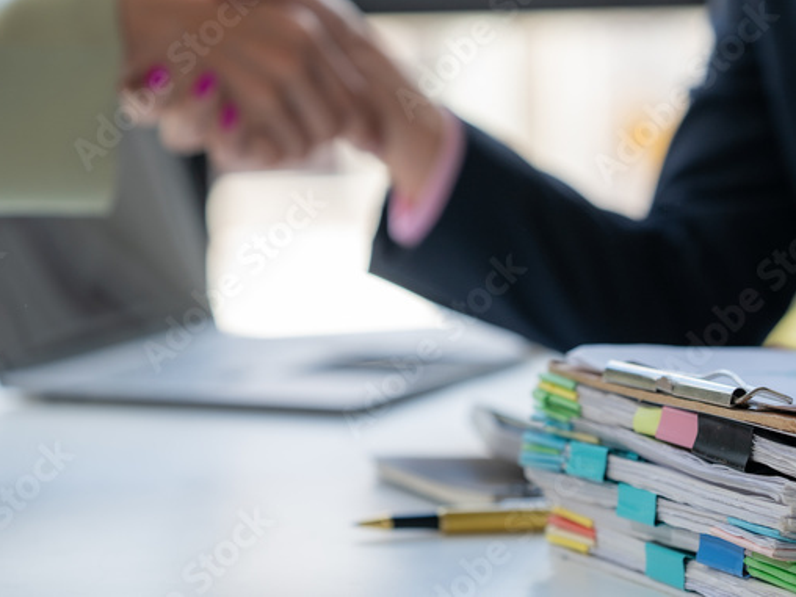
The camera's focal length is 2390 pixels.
Q1. The yellow pen less wide than 3 cm? Write 1 for yes and 0 for no.
A1. 1

Q2. Could you figure out which of the laptop and the yellow pen is farther away?
A2. laptop

Q3. Calculate the distance from the yellow pen located at 469,521 to the metal clip on documents located at 691,386. I need it in cm. Roughly is fine.
A3. 16

